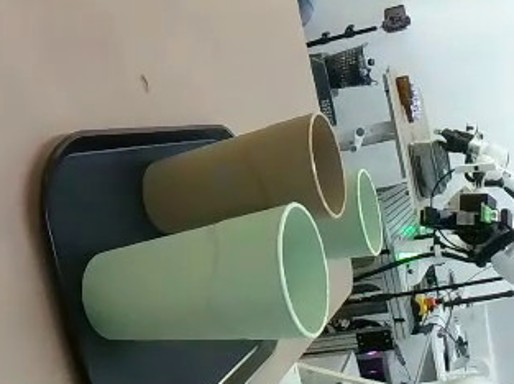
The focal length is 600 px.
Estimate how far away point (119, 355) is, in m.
0.412
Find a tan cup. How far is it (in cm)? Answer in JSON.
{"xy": [284, 163], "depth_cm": 43.2}
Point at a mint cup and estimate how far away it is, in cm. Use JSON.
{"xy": [243, 278], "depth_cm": 34.0}
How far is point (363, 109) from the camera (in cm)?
291.8
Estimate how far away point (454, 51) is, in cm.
316.9
